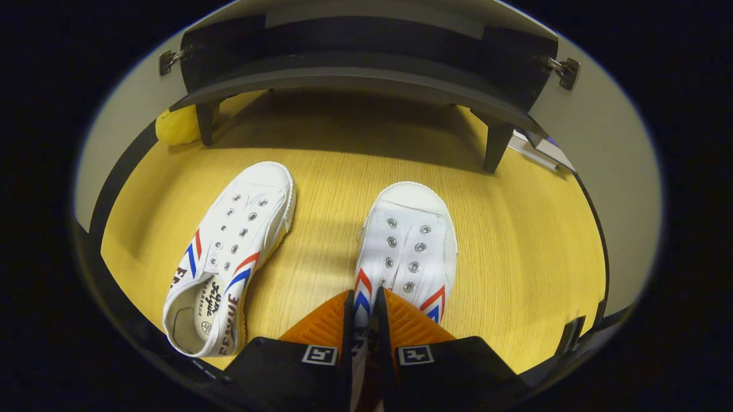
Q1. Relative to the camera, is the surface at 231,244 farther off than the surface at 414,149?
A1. No

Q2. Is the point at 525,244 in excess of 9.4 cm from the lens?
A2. Yes

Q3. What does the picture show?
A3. It shows a gripper with orange fingers at a pair of white striped shoes on a wood-grained surface.

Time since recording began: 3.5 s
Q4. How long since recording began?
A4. 3.5 seconds

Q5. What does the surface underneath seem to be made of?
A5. It seems to be made of wood or a wood-look laminate.

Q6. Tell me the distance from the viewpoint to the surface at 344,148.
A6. About 24.8 cm

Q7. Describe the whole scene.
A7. Two white canvas shoes with red and blue stripes sit on a light, wood-grained surface, seen through a wide-angle lens. A gripper with orange fingers and square black-and-white markers reaches in from the bottom, over the shoe on the right. A dark raised structure stands at the back, with something yellow near its left end.

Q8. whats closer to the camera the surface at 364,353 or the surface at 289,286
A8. The surface at 364,353

